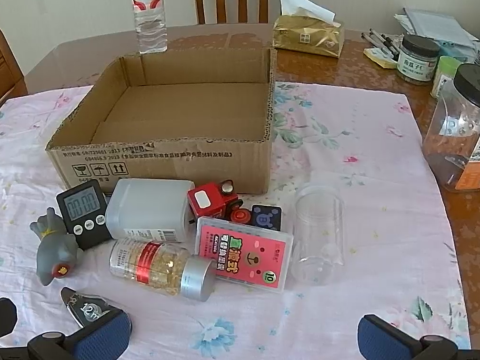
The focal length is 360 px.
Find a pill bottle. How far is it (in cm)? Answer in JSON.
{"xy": [162, 266], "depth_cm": 29.3}
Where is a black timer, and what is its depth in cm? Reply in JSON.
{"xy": [84, 214], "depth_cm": 35.3}
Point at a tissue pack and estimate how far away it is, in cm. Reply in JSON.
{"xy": [307, 33], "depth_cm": 57.8}
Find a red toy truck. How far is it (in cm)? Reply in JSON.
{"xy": [212, 199], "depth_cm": 32.6}
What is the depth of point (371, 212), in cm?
37.2
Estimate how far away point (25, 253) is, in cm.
35.4
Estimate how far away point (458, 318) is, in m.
0.291
